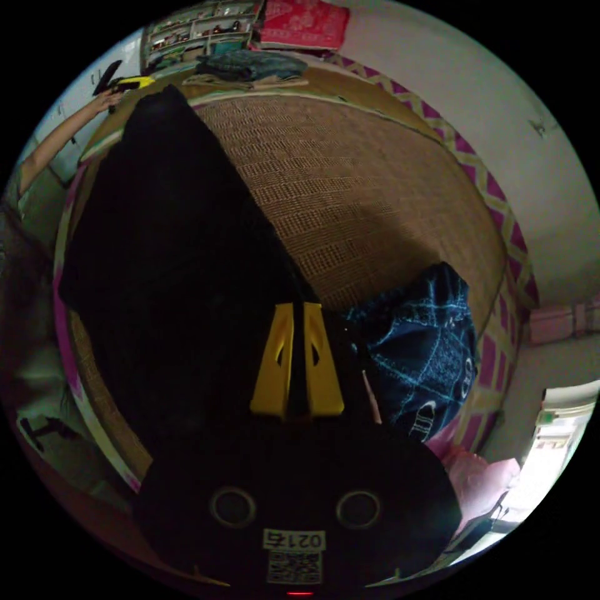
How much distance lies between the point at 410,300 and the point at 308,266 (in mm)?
168

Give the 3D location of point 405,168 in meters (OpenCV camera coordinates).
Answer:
(0.364, -0.464, 0.433)

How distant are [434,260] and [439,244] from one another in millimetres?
82

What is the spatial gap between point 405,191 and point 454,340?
41.9cm

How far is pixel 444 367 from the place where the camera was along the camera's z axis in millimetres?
247

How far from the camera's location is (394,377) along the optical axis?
0.227 metres

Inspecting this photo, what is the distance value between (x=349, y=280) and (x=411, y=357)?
0.158m

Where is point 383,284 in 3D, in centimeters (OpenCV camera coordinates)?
(15.6, -3.6, 30.4)

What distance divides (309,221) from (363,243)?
111mm

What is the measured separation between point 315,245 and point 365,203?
0.177 meters

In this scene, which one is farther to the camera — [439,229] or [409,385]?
[439,229]

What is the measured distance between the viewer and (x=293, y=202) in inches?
11.34

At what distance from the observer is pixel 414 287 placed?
254 mm

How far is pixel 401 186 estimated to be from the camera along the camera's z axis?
395 mm

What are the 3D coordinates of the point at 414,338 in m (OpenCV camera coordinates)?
(0.173, 0.052, 0.229)

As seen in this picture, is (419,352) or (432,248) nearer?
(419,352)

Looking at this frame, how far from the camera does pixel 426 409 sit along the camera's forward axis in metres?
0.230

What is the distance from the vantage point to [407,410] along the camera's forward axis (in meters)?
0.227

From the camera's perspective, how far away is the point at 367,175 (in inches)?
14.18

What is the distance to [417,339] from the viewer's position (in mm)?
228

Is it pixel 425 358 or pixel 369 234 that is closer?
pixel 425 358
